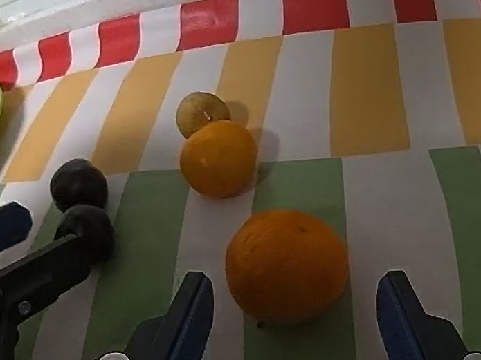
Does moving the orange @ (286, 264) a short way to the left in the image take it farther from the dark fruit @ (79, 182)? No.
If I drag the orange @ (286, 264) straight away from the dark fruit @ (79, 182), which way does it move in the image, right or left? Right.
